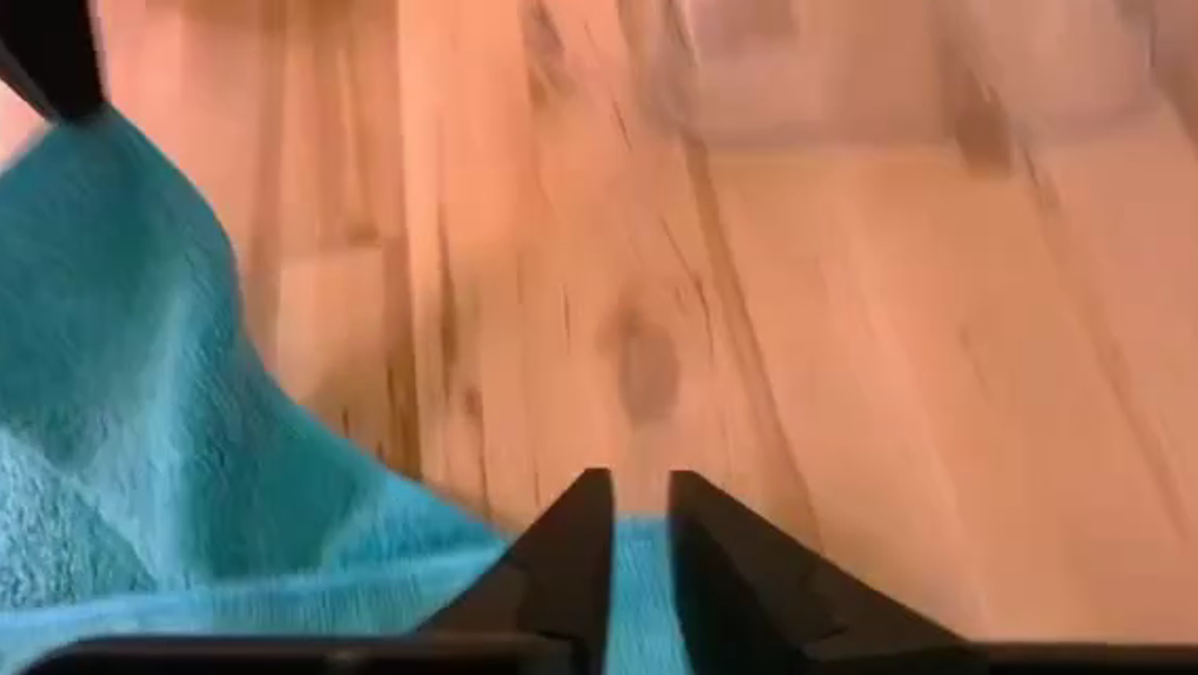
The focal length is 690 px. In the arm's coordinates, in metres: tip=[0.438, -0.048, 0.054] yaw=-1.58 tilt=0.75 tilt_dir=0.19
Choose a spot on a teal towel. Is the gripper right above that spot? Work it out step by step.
Teal towel: pixel (142, 503)
Going straight down, the gripper lands at: (676, 559)
Gap right in the picture ≈ -0.140 m
Gap up in the picture ≈ 0.016 m
Picture right, in the arm's axes = (cos(yaw), sin(yaw)) = (cos(-1.58), sin(-1.58)) = (-0.009, -1.000)
Picture up, in the arm's axes = (-sin(yaw), cos(yaw)) = (1.000, -0.009)
Move = gap right * picture right + gap up * picture up = -0.140 * (-0.009, -1.000) + 0.016 * (1.000, -0.009) = (0.017, 0.140) m
New position = tip + move = (0.438, -0.048) + (0.017, 0.140) = (0.455, 0.092) m
Distance to move = sqrt(0.017^2 + 0.140^2) = 0.141 m
Lined up (within 0.02 m)? 0.141 >= 0.02, so no
